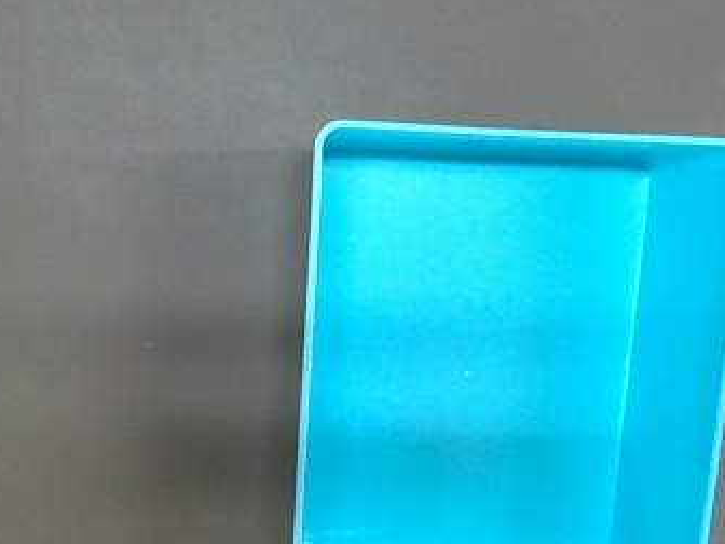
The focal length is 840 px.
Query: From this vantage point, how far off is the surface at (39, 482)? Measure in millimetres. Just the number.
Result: 546
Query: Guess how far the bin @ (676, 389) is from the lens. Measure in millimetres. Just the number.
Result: 540
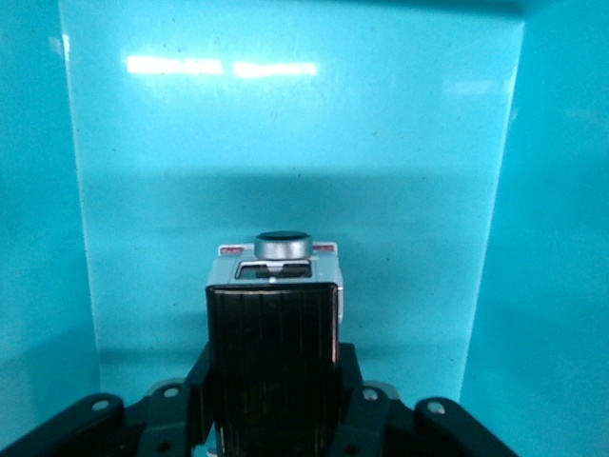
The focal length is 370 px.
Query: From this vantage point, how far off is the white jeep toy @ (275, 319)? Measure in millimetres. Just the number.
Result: 120
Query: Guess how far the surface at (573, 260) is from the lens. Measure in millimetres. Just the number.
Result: 157
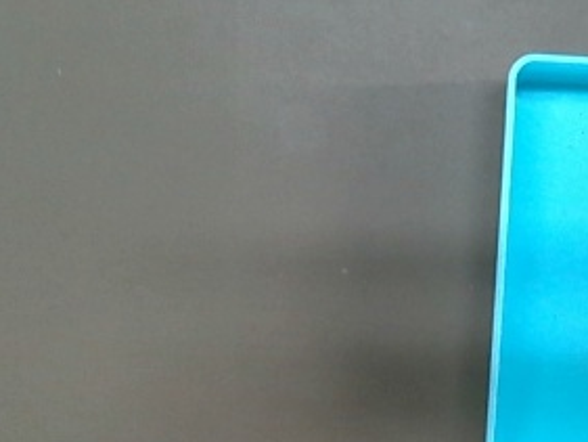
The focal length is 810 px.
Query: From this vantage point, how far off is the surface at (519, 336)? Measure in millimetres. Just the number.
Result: 548
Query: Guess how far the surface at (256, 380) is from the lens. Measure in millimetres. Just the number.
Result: 586
